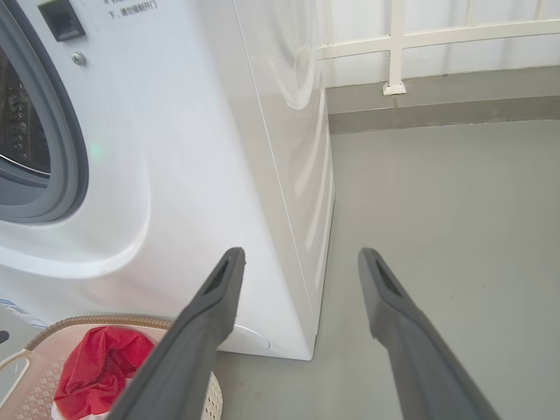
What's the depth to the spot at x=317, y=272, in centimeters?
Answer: 45.3cm
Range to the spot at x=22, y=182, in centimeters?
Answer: 38.7cm
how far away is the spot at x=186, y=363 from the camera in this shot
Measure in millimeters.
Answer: 63mm
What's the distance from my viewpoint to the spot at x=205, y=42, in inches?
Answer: 6.3in
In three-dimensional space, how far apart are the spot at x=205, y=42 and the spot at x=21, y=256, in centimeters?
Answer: 41.7cm
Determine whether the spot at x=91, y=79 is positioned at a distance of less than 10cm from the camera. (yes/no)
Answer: No
